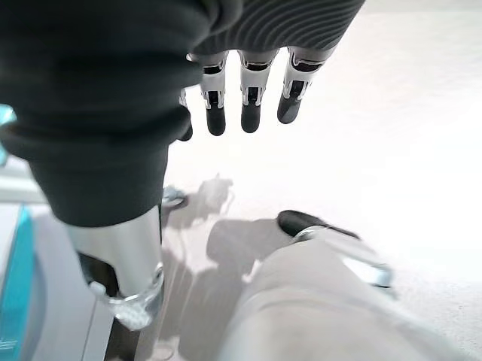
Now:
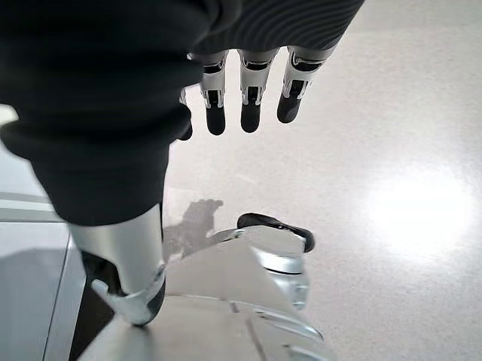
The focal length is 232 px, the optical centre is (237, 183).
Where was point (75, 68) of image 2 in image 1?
on the gripper
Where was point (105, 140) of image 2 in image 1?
on the gripper
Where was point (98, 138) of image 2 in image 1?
on the gripper
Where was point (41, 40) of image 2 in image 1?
on the gripper
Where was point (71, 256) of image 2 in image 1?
hidden
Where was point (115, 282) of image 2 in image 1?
on the gripper
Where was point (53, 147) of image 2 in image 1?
on the gripper
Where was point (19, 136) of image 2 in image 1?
on the gripper
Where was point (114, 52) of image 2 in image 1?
on the gripper
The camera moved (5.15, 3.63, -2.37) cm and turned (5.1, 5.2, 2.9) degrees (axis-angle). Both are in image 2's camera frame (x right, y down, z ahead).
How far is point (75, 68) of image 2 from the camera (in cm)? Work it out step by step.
Match in image 1: it moves with the camera, so can't triangulate
Depth by eye ≈ 4.1 cm
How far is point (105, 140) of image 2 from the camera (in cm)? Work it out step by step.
Match in image 1: it moves with the camera, so can't triangulate
Depth by eye ≈ 4.8 cm
